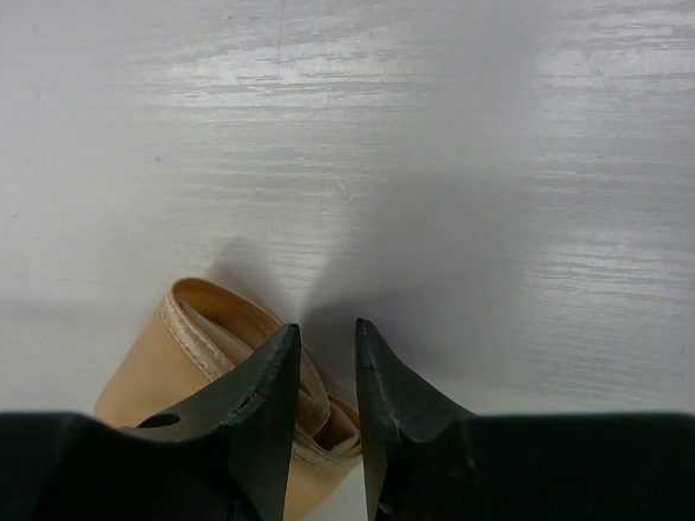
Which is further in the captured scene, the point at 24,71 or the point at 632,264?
the point at 24,71

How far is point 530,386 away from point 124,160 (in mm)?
145

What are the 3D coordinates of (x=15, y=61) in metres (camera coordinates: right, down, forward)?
(-0.102, -0.061, 0.142)

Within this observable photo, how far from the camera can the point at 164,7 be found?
0.125 m

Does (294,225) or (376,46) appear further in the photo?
(294,225)

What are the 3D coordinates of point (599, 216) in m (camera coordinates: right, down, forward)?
(0.064, -0.011, 0.118)

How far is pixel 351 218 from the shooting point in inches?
5.30

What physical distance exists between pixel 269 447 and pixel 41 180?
12.7 cm

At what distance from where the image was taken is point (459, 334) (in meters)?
0.140

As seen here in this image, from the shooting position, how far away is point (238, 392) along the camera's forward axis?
0.088m

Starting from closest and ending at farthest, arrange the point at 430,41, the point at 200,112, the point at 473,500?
the point at 473,500 → the point at 430,41 → the point at 200,112

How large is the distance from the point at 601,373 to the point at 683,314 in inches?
1.05

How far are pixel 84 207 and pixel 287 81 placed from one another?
3.40 inches

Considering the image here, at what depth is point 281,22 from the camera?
0.119 metres

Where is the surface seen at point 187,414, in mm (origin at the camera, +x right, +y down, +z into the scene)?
(-27, 26, 76)

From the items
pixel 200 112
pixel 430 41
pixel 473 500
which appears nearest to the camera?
pixel 473 500

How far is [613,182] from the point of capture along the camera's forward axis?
11.4 cm

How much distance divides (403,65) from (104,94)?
90mm

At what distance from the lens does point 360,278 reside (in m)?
0.141

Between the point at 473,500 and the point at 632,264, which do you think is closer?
the point at 473,500

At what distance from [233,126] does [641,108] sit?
0.338 ft

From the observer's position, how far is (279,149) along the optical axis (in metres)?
0.132

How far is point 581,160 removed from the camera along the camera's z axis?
0.114m
